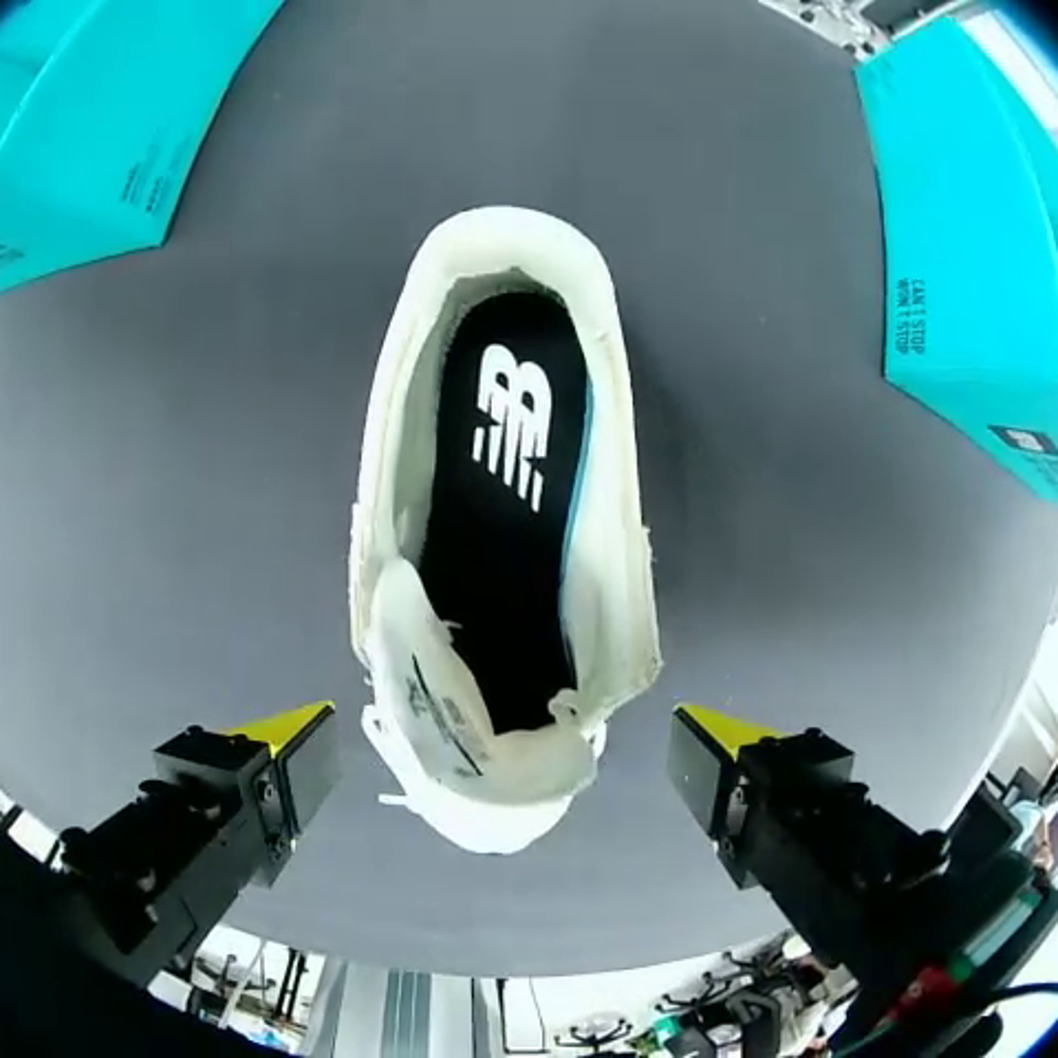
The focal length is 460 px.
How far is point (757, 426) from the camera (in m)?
0.208
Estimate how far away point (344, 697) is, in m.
0.237
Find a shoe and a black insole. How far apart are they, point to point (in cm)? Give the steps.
Shoe: at (503, 618), depth ≈ 17.4 cm
Black insole: at (512, 408), depth ≈ 16.0 cm
Difference in the image plane ≈ 7.6 cm
Depth difference = 17.4 - 16.0 = 1.4 cm
Straight-line distance = √(difference in the image plane² + depth difference²) = √(7.6² + 1.4²) = 7.7 cm
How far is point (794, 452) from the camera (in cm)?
21.3
